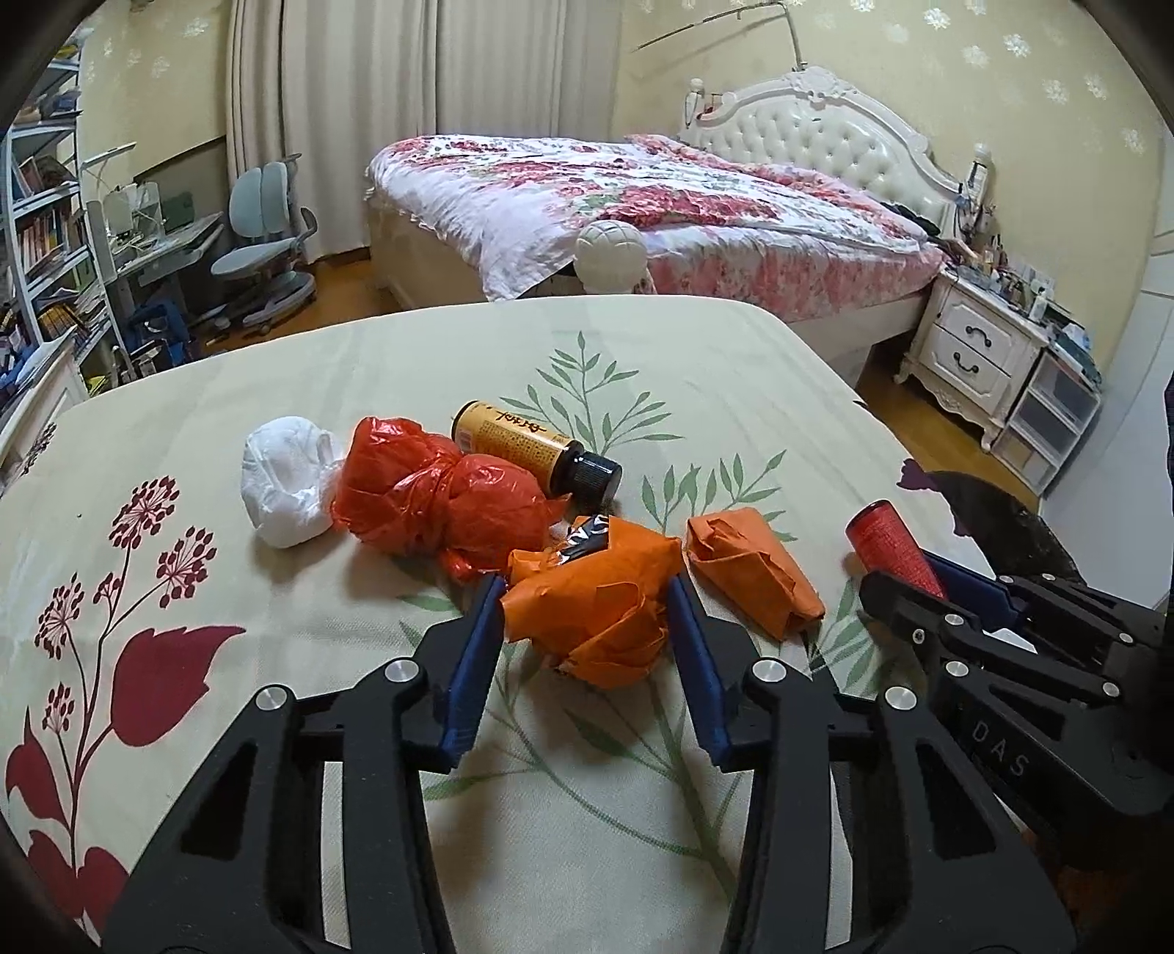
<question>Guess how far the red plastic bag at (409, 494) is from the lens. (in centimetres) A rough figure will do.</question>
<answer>14 cm</answer>
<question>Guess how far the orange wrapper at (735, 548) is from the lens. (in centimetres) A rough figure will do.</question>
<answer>14 cm</answer>
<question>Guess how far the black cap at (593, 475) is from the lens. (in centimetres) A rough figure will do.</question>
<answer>17 cm</answer>
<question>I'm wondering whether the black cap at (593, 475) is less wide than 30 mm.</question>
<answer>yes</answer>
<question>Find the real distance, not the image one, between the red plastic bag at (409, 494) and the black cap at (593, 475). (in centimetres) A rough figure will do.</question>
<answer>7 cm</answer>
